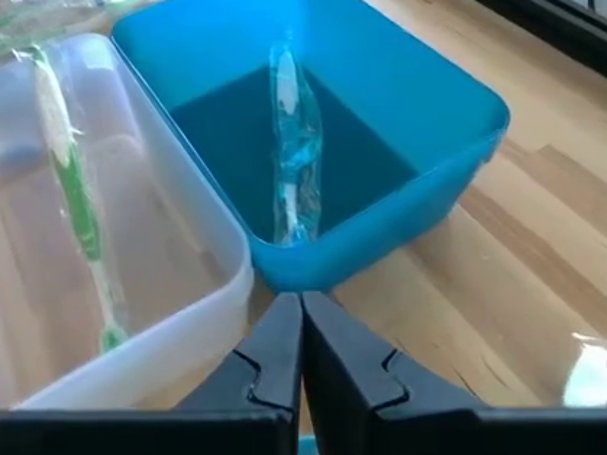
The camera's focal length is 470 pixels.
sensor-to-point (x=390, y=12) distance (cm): 35.4
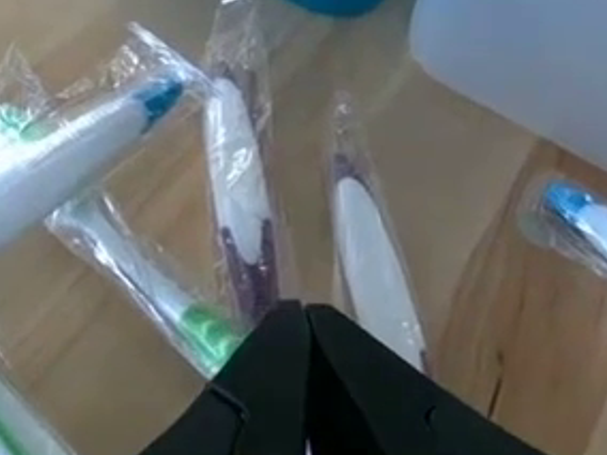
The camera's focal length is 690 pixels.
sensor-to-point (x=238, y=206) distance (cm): 18.0
